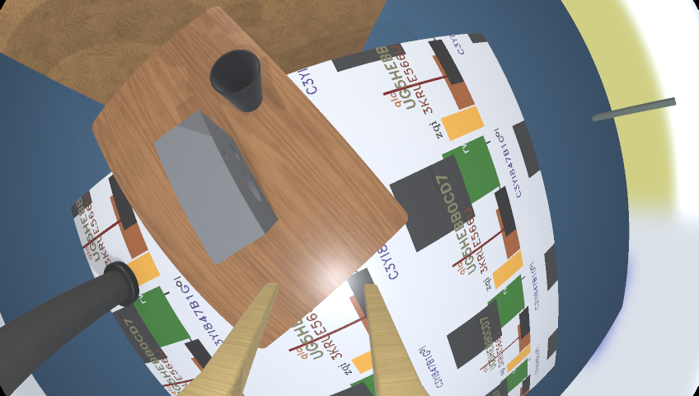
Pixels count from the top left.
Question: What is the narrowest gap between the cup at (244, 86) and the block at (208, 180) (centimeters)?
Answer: 4

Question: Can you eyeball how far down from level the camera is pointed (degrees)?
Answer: 79

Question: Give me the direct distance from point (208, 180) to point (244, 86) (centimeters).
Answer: 22

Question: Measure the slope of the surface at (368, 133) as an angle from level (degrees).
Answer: 0

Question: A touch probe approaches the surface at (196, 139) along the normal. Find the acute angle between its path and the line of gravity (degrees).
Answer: 0

